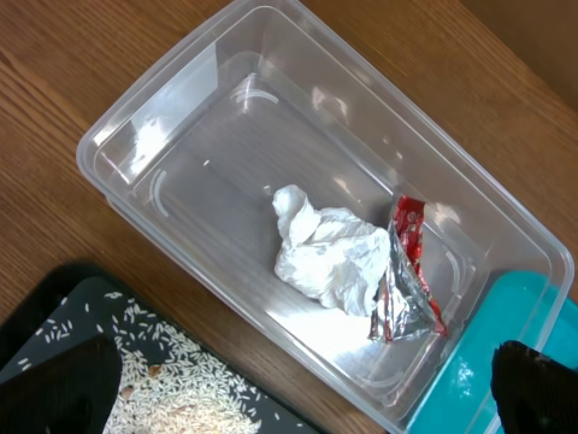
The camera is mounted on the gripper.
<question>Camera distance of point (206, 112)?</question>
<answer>I'd say 34.5 cm.</answer>
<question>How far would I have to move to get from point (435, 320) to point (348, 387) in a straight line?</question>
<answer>Best guess: 9.4 cm.</answer>
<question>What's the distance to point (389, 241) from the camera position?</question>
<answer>Maybe 32.7 cm.</answer>
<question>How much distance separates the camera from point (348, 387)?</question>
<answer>Around 33.4 cm.</answer>
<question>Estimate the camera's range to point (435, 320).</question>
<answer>I'd say 32.5 cm.</answer>
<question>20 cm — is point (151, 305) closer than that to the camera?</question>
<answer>No.</answer>
